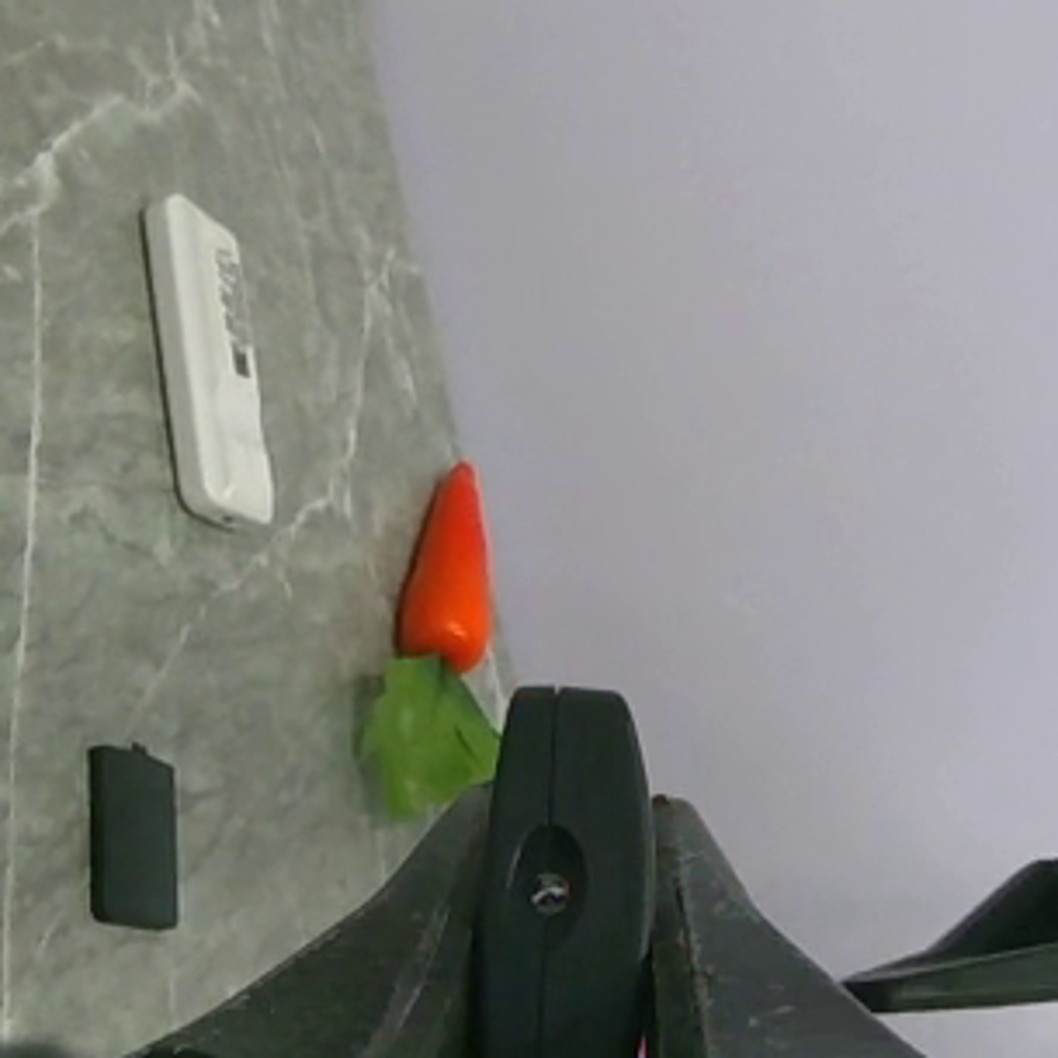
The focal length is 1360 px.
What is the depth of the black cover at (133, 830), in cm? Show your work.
Physical size ~ 5.9 cm
Edge pixels: (131, 747), (136, 927)
Size in the image = sqrt((136 - 131)**2 + (927 - 747)**2) = 180 px
Depth = focal length * physical size / size in the image = 1360 * 5.9 / 180 = 44.6 cm
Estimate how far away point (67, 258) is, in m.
0.481
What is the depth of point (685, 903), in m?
0.108
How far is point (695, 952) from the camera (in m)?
0.098
